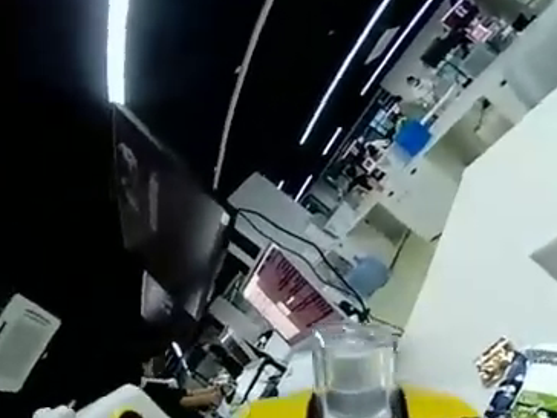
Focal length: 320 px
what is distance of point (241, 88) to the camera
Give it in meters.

It's 3.232 m away.

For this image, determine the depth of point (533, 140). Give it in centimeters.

Approximately 64.7 cm.

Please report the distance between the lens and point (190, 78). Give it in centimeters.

Roughly 261.8 cm.

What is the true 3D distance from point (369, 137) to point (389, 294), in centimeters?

Just about 293.3 cm.

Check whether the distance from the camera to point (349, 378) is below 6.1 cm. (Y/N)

N

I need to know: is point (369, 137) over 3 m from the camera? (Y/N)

Y

